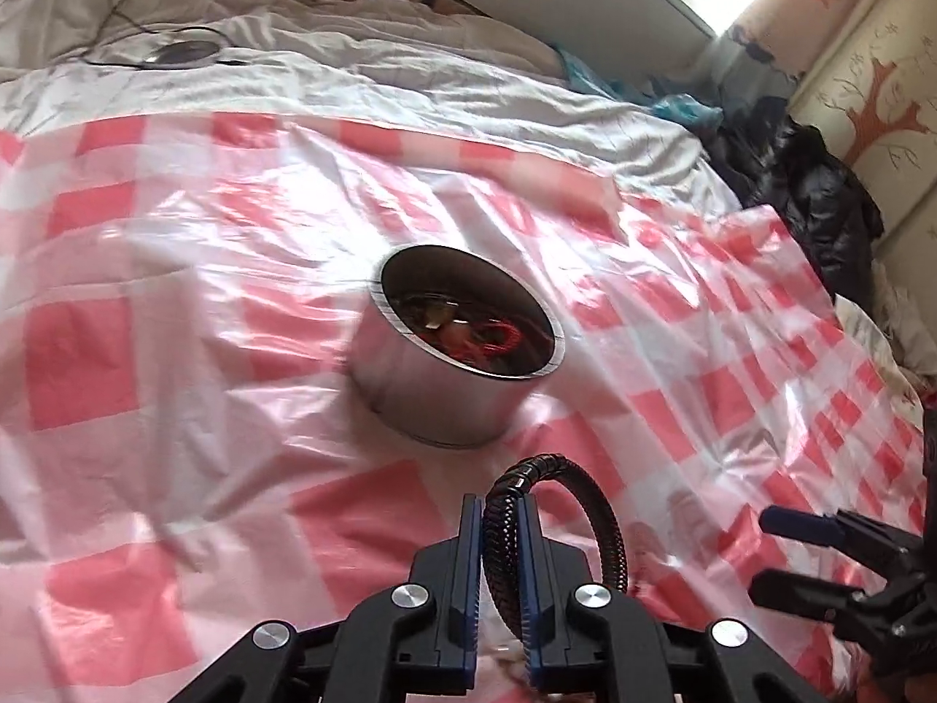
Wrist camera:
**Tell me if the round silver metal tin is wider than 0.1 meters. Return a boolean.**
false

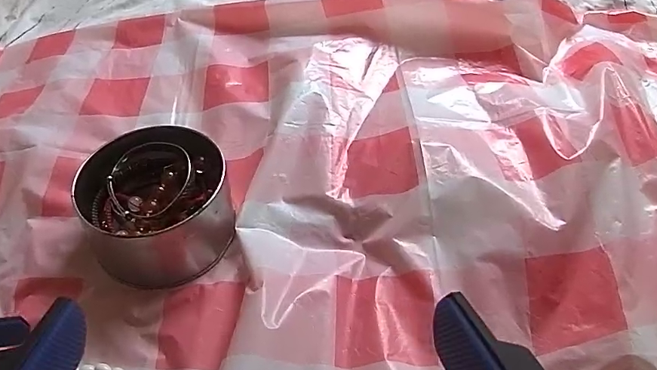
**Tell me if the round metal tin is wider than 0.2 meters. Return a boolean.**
false

